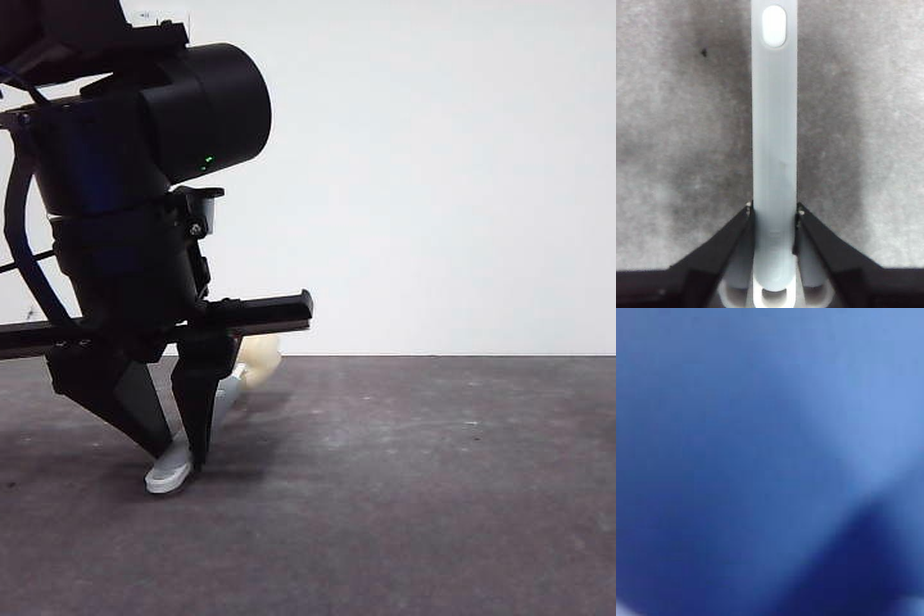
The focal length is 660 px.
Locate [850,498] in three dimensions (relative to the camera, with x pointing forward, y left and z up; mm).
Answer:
(141, -17, -8)

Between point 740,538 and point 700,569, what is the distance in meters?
0.013

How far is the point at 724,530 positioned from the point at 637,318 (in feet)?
0.143

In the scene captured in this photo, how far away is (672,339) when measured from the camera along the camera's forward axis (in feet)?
0.335

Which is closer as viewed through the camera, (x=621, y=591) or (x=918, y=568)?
(x=621, y=591)

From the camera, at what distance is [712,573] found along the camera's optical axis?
0.122 meters

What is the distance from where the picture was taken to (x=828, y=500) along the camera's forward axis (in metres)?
0.140

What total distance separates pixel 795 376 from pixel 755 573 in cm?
4.1

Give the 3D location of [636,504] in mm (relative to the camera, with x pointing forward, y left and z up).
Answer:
(99, 18, -6)

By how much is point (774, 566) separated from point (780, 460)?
0.024 m

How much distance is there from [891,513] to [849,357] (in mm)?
41

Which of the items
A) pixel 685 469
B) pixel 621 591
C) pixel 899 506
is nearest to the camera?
pixel 621 591

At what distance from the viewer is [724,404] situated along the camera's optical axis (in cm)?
11.4

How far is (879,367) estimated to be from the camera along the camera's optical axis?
11.9cm

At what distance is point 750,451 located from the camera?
0.123 m

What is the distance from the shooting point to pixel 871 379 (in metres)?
0.121

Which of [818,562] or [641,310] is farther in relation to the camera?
[818,562]

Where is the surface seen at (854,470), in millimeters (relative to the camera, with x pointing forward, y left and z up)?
(136, -17, -2)

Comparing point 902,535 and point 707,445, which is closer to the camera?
point 707,445

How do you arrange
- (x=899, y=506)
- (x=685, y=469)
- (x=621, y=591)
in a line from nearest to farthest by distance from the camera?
1. (x=621, y=591)
2. (x=685, y=469)
3. (x=899, y=506)

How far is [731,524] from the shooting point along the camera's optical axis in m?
0.125

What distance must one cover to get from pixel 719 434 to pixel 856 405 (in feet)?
0.089

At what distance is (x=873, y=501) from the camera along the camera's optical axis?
5.57 inches
